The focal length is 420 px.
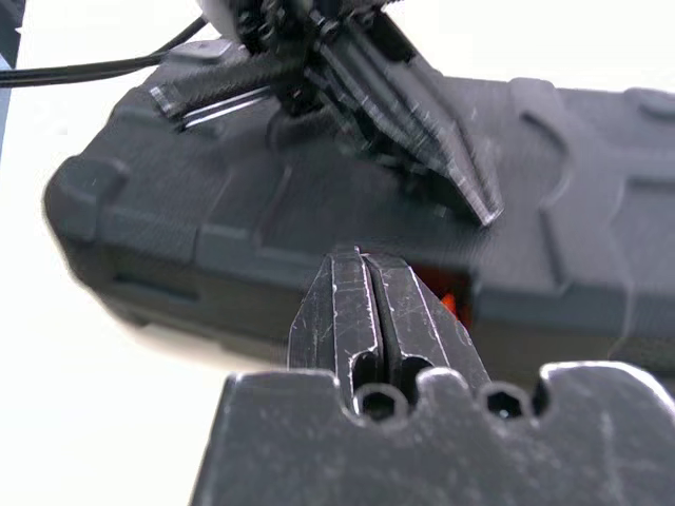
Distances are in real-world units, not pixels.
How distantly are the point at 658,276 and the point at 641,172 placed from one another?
0.05m

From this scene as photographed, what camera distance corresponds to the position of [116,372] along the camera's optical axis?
0.16 m

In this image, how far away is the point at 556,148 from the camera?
0.15 meters

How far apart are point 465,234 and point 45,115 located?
0.910 feet

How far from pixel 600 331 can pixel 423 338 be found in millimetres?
71

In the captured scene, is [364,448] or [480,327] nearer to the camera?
[364,448]

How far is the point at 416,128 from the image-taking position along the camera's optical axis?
0.378 ft

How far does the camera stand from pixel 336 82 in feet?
0.43

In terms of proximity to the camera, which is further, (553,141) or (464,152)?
(553,141)

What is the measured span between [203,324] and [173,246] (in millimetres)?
32

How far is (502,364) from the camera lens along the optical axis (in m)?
0.12

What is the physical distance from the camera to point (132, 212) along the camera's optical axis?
0.420 ft

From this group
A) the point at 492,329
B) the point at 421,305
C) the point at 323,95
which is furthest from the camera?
the point at 323,95

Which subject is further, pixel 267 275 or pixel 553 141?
pixel 553 141

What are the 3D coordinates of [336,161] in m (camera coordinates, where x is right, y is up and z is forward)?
(0.002, 0.031, 0.145)

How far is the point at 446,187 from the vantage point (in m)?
0.12

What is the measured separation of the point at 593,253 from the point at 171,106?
127mm

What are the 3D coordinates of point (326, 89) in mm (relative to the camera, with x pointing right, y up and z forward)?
(-2, 53, 137)

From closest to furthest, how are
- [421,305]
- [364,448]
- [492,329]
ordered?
[364,448] → [421,305] → [492,329]

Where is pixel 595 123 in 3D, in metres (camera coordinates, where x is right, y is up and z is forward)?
(0.102, 0.049, 0.160)

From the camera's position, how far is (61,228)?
0.424 ft

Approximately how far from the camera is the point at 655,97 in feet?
0.55

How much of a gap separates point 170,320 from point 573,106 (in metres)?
0.18
